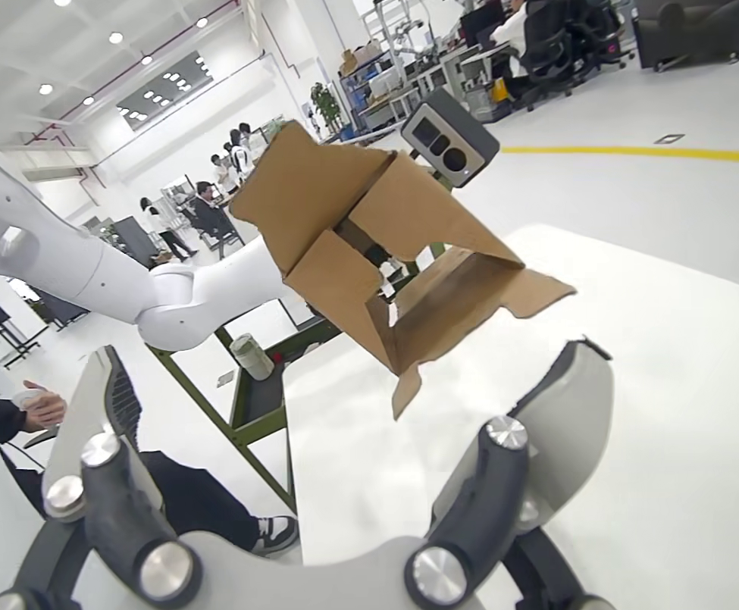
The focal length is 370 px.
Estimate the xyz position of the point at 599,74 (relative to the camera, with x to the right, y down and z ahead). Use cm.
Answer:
(236.1, -236.3, 408.0)

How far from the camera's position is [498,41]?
378.0cm

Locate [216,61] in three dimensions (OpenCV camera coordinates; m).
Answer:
(-2.528, -3.985, 5.800)

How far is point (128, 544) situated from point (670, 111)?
3.534 meters

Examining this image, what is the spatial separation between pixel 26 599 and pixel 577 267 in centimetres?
68.1

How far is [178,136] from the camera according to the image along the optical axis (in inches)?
219.07

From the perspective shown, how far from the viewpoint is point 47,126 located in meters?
4.914

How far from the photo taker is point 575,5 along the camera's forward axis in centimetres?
365.2

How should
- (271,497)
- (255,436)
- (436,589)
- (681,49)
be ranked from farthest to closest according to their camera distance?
1. (681,49)
2. (271,497)
3. (255,436)
4. (436,589)

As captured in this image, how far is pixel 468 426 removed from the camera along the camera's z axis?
456 mm

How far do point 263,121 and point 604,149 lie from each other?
5279 mm

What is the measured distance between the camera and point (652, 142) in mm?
2375

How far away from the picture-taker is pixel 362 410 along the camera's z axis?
1.825 ft

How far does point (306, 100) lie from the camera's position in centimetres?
629.0

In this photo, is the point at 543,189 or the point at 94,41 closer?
the point at 543,189

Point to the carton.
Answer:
(375, 243)

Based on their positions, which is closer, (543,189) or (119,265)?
(119,265)

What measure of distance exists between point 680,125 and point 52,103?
296.39 inches
